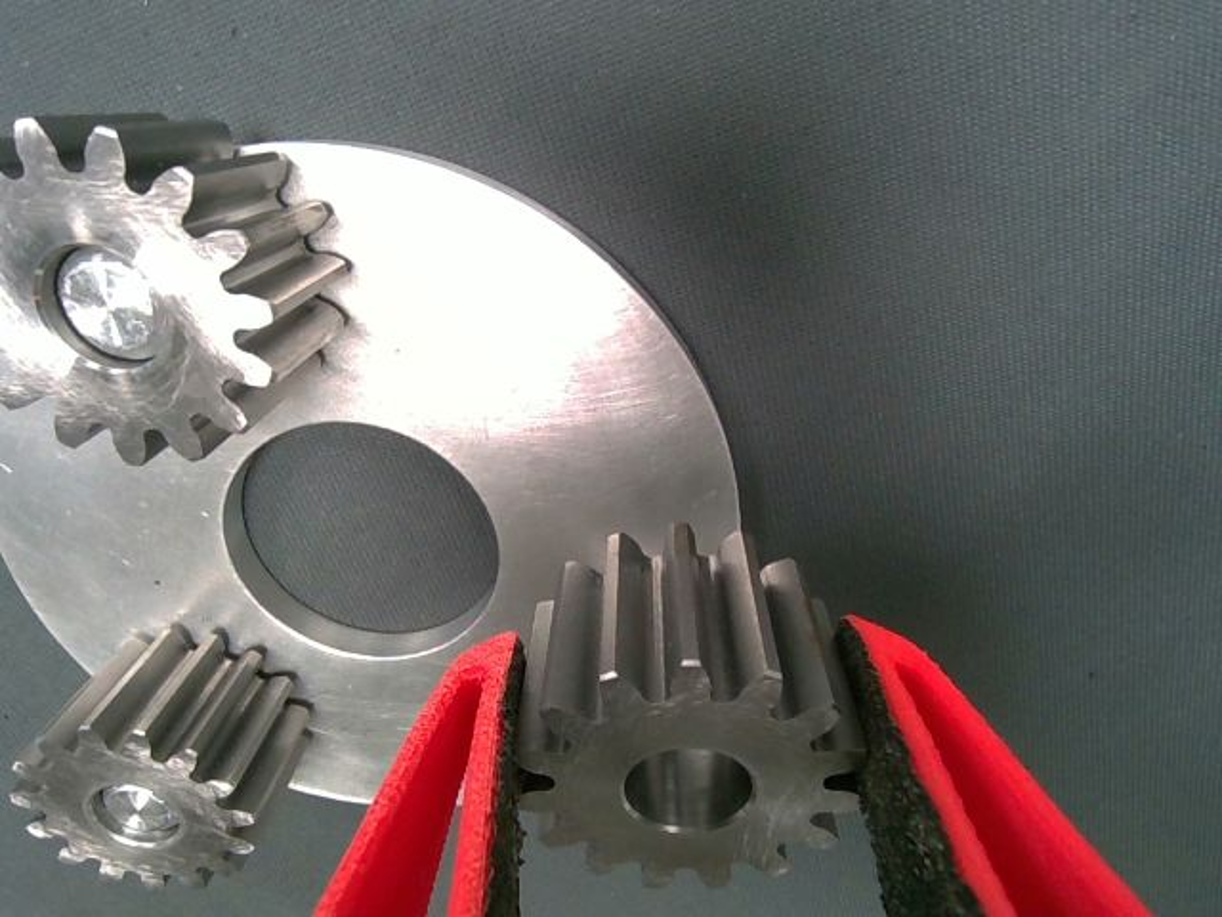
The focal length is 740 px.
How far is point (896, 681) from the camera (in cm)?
7.8
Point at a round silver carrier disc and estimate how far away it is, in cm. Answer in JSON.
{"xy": [499, 344], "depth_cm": 11.5}
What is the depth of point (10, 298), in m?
0.087
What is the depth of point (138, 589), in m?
0.136
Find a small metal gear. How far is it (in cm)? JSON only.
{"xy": [167, 755], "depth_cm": 12.1}
